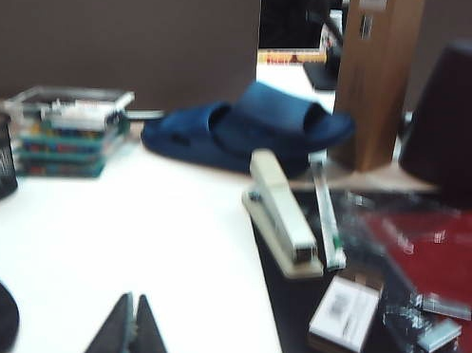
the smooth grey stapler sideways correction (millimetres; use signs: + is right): 108
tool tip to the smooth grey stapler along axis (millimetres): 282
